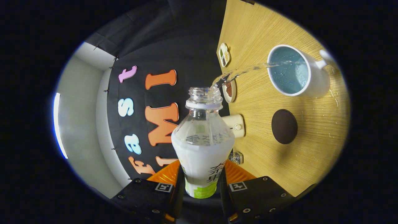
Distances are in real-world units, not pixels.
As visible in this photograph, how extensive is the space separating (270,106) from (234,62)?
330 millimetres

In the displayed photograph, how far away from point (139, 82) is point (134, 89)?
0.10 meters

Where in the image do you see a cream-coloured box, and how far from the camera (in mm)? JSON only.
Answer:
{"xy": [236, 125], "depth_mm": 436}

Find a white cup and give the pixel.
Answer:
(293, 72)

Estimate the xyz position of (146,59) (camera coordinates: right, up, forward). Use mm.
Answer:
(-571, 667, 778)

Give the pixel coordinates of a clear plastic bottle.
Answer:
(202, 146)

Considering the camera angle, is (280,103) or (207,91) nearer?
(207,91)

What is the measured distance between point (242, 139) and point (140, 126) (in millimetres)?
805

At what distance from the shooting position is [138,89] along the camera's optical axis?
30.84 inches

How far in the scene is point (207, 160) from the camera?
77mm

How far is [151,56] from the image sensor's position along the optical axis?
77.3cm

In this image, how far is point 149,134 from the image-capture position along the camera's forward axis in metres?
0.77

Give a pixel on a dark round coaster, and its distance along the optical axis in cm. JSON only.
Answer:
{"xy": [284, 126], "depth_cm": 21.1}

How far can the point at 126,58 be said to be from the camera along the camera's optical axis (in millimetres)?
808

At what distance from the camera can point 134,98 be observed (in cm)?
78.7

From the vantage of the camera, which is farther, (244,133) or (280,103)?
(244,133)

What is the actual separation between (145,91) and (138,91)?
7.9 cm

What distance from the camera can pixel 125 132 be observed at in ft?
2.64

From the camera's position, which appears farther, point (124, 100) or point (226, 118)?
point (124, 100)

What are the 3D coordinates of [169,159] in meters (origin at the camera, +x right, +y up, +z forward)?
(-0.271, -0.422, 0.765)

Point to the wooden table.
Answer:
(310, 149)

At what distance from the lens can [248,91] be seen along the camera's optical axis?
0.39 meters
